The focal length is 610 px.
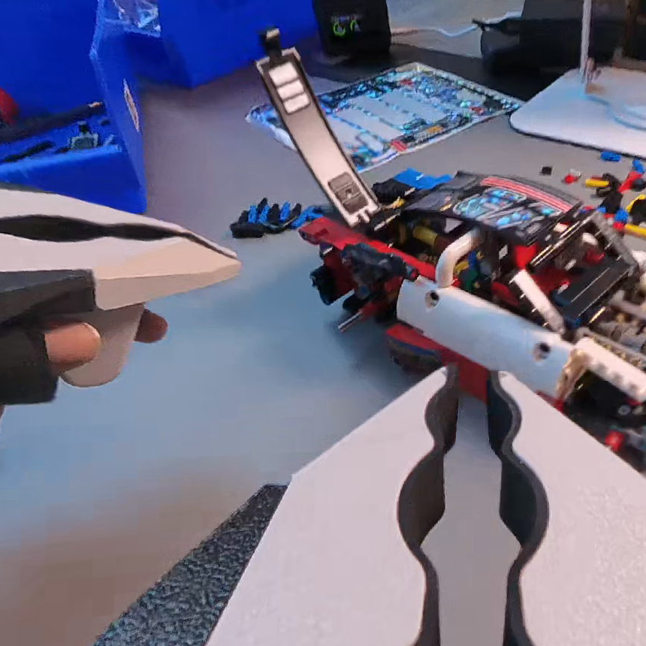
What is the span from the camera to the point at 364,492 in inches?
3.65

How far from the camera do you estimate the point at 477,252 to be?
0.982 feet

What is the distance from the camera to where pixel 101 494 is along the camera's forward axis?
29.9cm

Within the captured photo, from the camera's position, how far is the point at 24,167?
468mm

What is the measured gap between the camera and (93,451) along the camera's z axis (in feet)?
1.057

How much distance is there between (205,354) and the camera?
366mm
